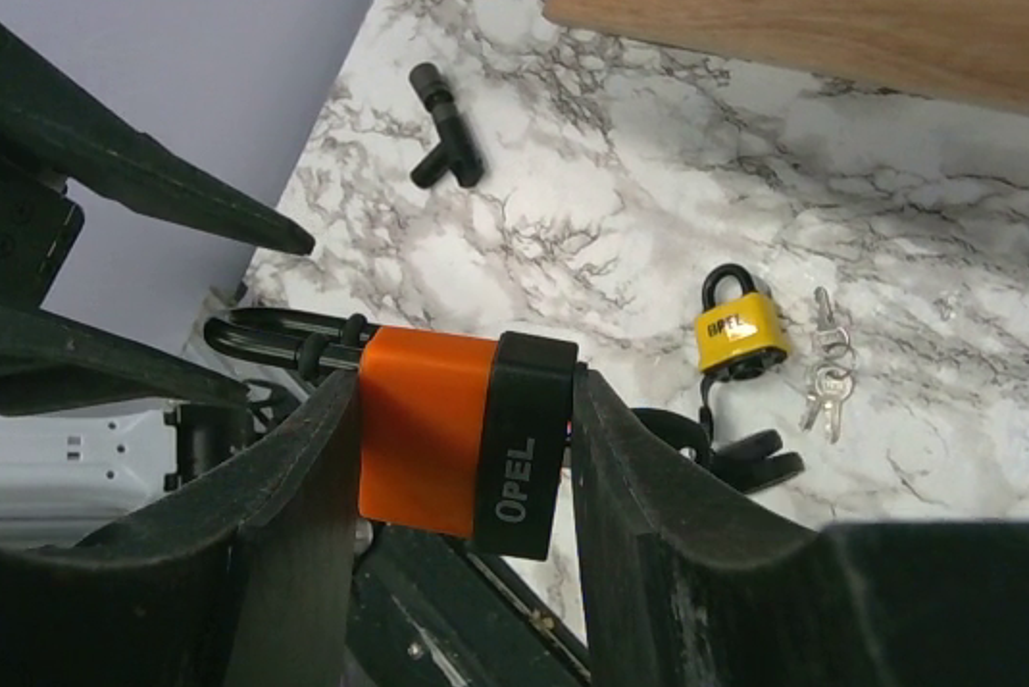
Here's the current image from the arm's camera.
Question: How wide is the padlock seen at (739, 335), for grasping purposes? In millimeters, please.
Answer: 45mm.

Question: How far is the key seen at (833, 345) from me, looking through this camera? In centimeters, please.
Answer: 40.9cm.

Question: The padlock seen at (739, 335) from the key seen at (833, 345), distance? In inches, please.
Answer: 2.0in.

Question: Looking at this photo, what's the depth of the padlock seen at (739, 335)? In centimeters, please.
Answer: 41.4cm.

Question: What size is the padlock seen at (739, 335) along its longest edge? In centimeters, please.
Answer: 6.5cm.

